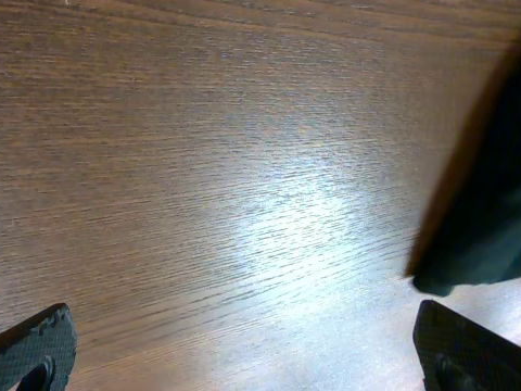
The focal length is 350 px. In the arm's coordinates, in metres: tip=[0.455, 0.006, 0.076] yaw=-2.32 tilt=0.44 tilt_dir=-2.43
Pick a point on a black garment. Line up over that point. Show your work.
Black garment: at (518, 222)
Spot straight below the gripper: (167, 187)
Offset right in the image: about 0.260 m
Offset up in the image: about -0.071 m
Image right, in the arm's axes = (cos(yaw), sin(yaw)) = (cos(-2.32), sin(-2.32)) = (-0.681, -0.732)
Image up, in the arm's axes = (-sin(yaw), cos(yaw)) = (0.732, -0.681)
Move = offset right * image right + offset up * image up = 0.260 * (-0.681, -0.732) + (-0.071) * (0.732, -0.681) = (-0.229, -0.142) m
New position = tip + move = (0.455, 0.006) + (-0.229, -0.142) = (0.226, -0.136) m
Distance to move = sqrt((-0.229)^2 + (-0.142)^2) = 0.269 m
Lined up to begin with (within 0.02 m)? 0.269 >= 0.02, so no
